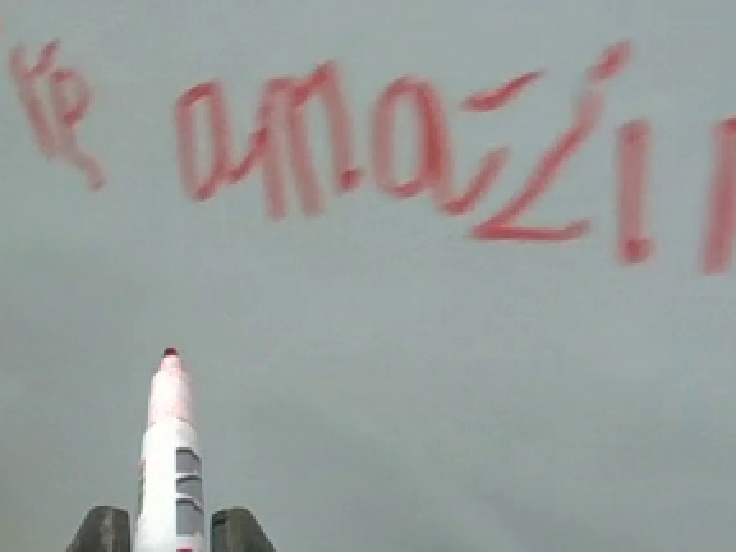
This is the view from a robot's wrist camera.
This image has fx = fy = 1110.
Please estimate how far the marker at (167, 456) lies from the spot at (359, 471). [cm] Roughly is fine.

About 12 centimeters.

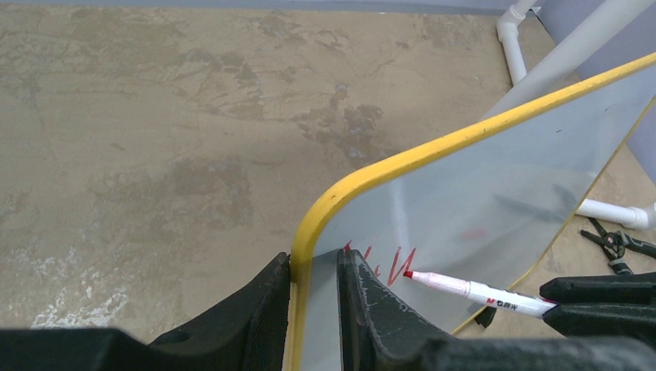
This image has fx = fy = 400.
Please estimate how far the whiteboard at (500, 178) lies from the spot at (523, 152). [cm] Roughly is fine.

About 2 centimeters.

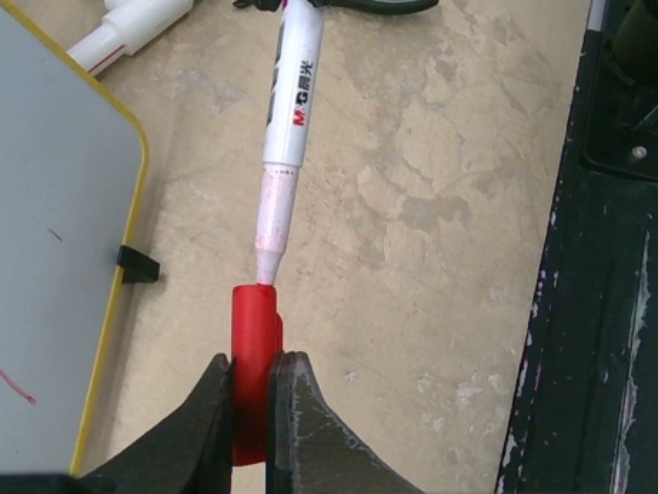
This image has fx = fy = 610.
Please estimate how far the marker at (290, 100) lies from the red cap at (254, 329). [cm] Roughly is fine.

About 5 centimeters.

